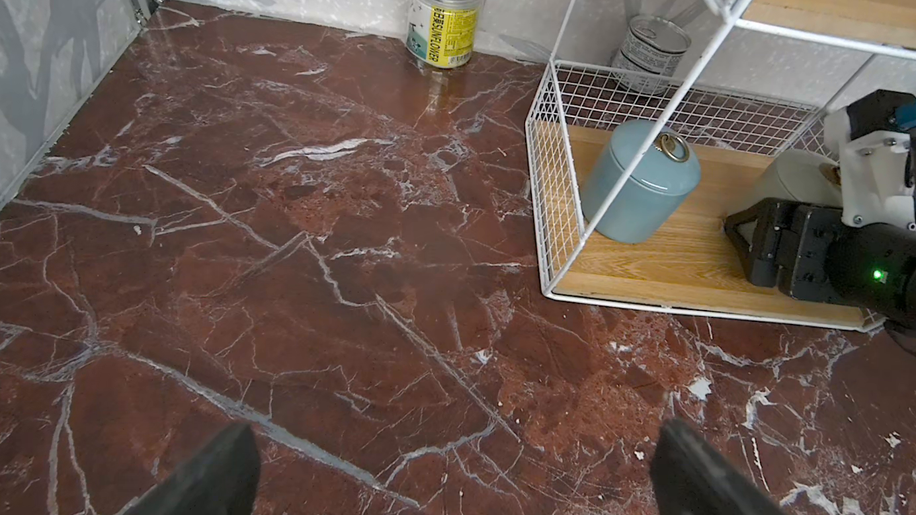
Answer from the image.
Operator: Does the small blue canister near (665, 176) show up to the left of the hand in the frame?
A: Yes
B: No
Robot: B
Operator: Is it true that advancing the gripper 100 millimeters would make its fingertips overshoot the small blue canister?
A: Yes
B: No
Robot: B
